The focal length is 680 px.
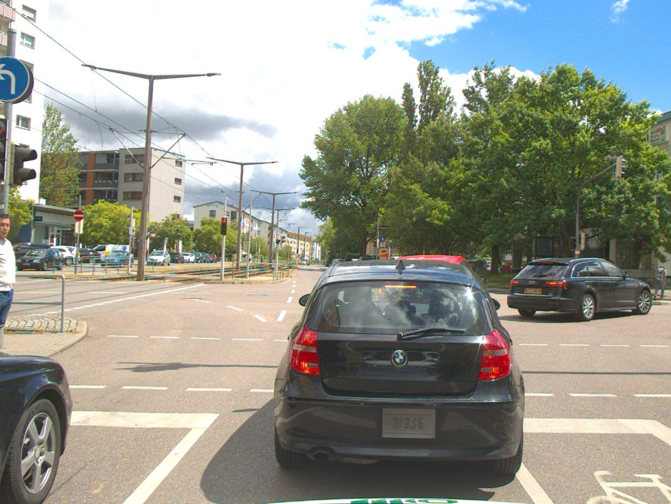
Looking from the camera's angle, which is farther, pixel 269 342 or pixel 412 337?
pixel 269 342

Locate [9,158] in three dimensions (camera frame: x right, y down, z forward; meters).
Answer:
(-33.31, -9.13, 71.06)

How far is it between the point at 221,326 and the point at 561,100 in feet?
99.0

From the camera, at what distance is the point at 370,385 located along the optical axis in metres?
4.19

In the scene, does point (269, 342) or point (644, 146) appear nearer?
point (269, 342)

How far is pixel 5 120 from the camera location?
232 ft

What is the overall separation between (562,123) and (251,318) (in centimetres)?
2712

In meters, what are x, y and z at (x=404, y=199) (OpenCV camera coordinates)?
(5.59, -4.02, 54.49)

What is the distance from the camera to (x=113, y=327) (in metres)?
12.8

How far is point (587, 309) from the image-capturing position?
15848 mm

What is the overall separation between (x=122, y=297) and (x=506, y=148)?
25788mm

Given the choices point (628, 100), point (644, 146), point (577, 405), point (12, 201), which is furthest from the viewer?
point (12, 201)

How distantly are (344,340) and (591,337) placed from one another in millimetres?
9322

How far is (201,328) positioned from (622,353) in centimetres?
750

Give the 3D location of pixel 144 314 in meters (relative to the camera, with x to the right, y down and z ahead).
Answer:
(-4.39, 1.37, 15.87)

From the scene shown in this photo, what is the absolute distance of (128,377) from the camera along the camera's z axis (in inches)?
321

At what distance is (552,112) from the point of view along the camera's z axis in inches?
1561

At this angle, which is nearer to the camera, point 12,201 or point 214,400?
point 214,400

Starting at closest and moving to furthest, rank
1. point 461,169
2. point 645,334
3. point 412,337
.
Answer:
point 412,337
point 645,334
point 461,169

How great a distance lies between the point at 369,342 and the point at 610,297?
14.0 metres

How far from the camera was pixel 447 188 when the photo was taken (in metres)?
55.0

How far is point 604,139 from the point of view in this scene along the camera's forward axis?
3482cm

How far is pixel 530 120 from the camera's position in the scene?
36.6 m
